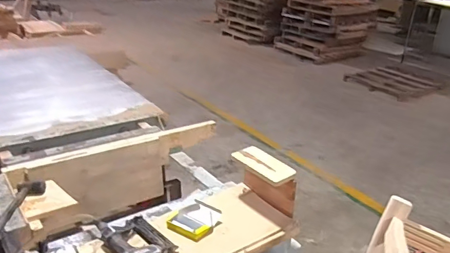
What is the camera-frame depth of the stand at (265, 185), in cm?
141.2
